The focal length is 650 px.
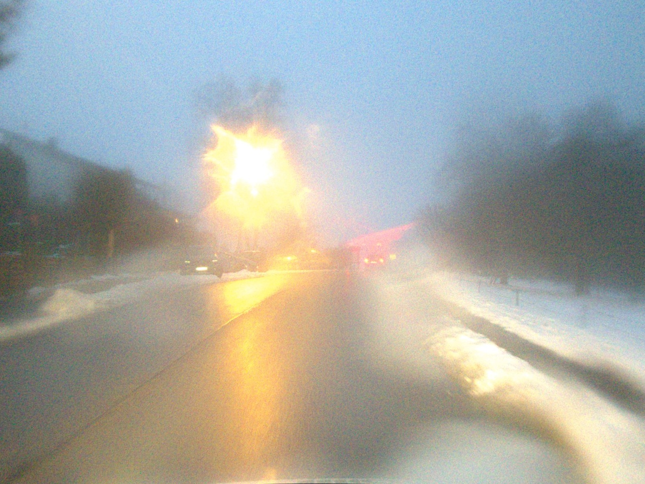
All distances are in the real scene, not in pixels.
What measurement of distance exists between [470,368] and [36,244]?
15662 mm

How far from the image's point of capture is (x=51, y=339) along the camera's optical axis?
10.0m

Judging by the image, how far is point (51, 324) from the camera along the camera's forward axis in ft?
39.1

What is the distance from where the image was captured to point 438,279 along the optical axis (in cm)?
2521

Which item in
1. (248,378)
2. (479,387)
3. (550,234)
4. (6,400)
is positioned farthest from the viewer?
(550,234)

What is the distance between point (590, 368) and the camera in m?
7.65

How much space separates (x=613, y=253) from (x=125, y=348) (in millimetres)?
25674

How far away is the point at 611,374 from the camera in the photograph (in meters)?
7.29

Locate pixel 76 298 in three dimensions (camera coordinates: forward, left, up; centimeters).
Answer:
(1423, 540, -118)

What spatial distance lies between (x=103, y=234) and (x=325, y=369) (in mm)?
21692

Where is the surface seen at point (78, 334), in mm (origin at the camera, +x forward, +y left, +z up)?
(10568, 3981, -1446)

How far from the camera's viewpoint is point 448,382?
7399 mm

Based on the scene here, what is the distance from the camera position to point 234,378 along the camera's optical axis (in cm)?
755

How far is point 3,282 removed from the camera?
627 inches

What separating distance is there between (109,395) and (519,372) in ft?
13.9

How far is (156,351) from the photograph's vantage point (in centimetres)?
899

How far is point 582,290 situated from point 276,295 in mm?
18810

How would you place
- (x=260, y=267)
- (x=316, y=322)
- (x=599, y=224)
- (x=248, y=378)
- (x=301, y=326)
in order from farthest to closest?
1. (x=260, y=267)
2. (x=599, y=224)
3. (x=316, y=322)
4. (x=301, y=326)
5. (x=248, y=378)

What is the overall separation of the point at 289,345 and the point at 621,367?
179 inches

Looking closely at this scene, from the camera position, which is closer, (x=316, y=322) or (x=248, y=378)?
(x=248, y=378)

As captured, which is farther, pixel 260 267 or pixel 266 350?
pixel 260 267

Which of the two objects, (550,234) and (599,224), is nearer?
(599,224)

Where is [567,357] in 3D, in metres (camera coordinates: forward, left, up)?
(8.40, -3.14, -1.41)
